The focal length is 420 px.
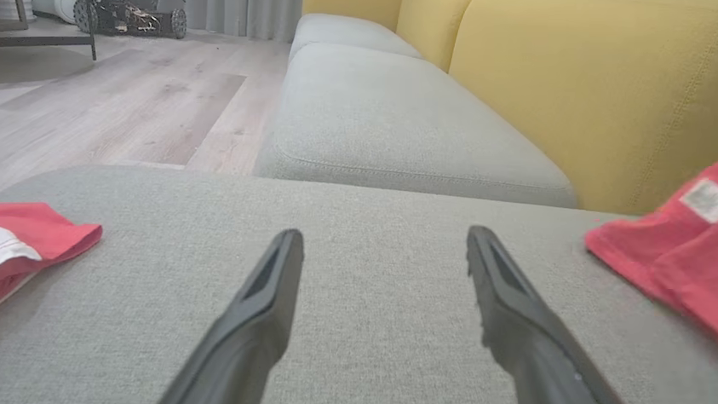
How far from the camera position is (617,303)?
0.334 m

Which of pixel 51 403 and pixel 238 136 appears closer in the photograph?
pixel 51 403

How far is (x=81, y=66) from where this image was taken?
2035 mm

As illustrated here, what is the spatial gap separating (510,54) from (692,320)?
946 millimetres

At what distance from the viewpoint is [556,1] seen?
95.8cm

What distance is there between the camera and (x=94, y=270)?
30.1 cm

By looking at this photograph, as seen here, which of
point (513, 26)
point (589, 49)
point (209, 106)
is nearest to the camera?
point (589, 49)

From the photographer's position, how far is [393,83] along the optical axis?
1.050m

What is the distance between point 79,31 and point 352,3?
5.707 feet

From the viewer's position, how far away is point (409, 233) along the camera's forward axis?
394 mm

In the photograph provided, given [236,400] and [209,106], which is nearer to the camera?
[236,400]

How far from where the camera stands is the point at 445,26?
1676mm

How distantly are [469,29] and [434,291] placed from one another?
135.2cm

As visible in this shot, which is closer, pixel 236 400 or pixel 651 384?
pixel 236 400

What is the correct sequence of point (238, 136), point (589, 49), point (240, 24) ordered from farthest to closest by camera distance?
1. point (240, 24)
2. point (238, 136)
3. point (589, 49)

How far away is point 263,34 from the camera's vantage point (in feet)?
11.545

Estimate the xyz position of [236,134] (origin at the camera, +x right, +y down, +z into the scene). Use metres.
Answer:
(-0.450, -0.250, 1.567)

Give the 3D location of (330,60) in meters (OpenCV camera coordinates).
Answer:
(-0.080, -0.415, 1.227)

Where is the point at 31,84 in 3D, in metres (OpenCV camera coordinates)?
(-1.315, -0.472, 1.707)

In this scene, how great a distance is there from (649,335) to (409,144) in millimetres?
463

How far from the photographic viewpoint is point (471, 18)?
4.731ft

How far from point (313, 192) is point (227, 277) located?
17.5cm

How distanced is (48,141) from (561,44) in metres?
1.446
